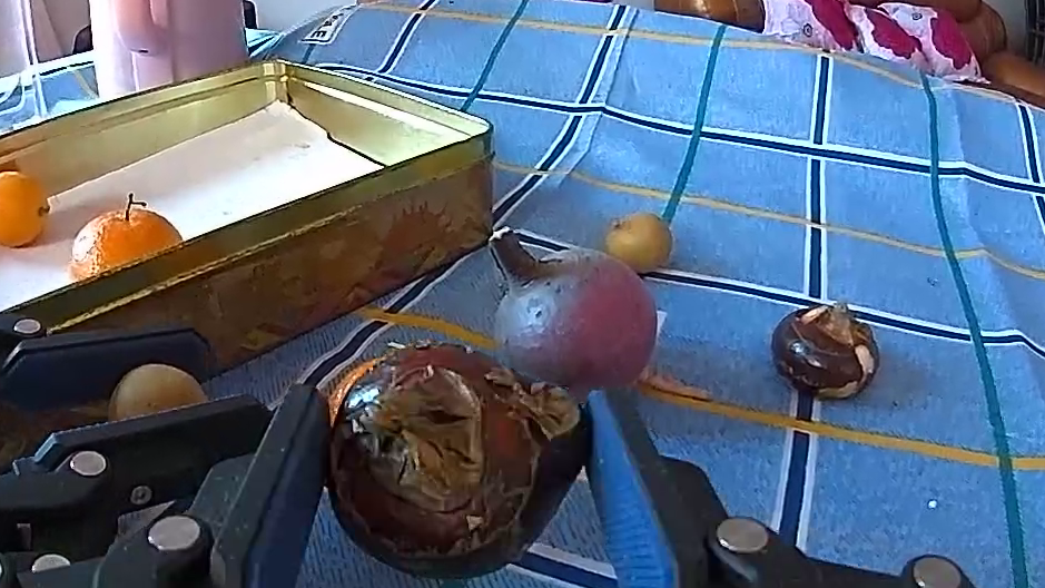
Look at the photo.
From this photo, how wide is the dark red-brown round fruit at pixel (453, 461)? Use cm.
approx. 4.0 cm

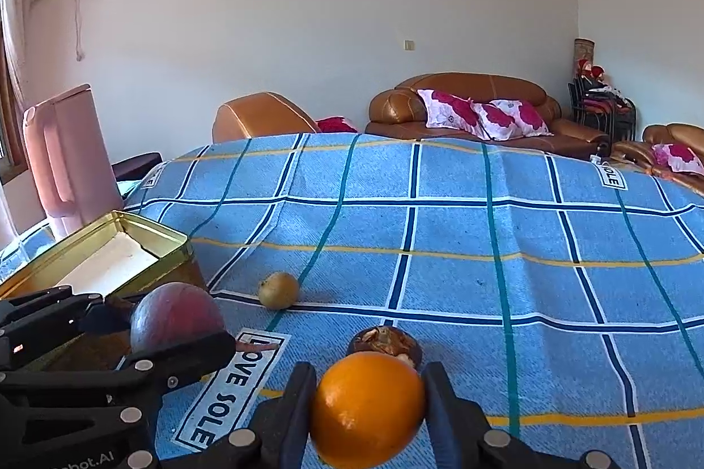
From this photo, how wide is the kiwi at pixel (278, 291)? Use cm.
approx. 2.9 cm

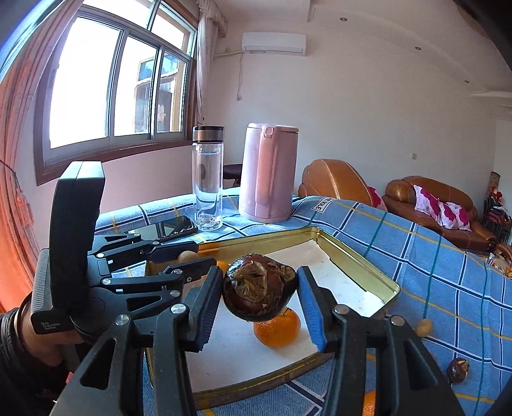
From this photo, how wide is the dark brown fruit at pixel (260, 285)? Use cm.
approx. 3.8 cm

